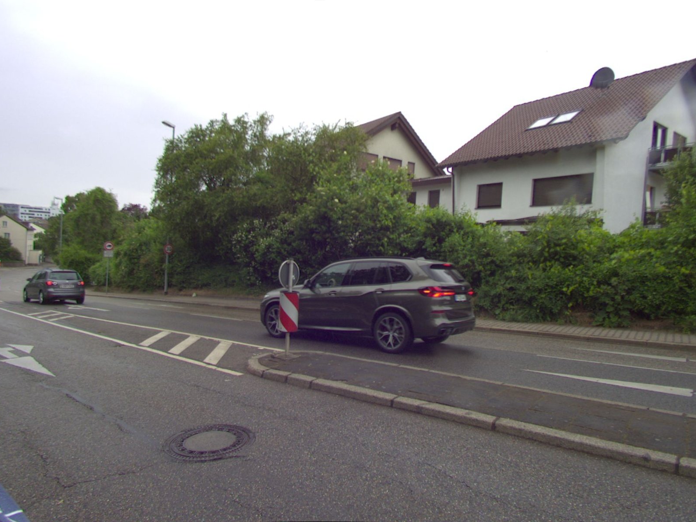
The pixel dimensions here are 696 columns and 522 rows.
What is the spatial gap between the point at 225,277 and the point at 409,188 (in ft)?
35.8

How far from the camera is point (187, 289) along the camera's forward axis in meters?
25.3

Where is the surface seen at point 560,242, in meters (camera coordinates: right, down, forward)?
(6.22, -0.53, 13.13)

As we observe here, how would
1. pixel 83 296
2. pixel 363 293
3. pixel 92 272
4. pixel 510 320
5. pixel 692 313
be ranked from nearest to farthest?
pixel 510 320 → pixel 363 293 → pixel 692 313 → pixel 83 296 → pixel 92 272

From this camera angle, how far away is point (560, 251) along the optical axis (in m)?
13.3

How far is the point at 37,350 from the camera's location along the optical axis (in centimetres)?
786

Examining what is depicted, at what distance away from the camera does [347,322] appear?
335 inches

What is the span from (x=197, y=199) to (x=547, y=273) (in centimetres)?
1620

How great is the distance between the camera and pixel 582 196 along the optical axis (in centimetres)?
2083

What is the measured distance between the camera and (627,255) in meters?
12.0

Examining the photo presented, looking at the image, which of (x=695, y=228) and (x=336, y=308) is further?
(x=695, y=228)

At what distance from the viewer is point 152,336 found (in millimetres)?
9713

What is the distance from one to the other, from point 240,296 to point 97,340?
1266 cm

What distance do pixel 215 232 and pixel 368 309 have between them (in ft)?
65.3

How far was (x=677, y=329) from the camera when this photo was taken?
1121 centimetres

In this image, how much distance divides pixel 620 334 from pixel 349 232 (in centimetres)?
926

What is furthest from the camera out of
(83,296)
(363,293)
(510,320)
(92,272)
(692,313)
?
(92,272)

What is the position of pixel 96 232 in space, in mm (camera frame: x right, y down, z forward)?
(-27302, -2982, 45574)

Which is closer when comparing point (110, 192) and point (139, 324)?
point (139, 324)

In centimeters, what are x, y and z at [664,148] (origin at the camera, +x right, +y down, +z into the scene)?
(1621, -564, 2326)

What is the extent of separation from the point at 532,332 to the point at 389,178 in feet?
32.9

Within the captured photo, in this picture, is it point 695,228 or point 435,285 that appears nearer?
point 435,285

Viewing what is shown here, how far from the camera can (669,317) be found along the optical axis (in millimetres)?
11302
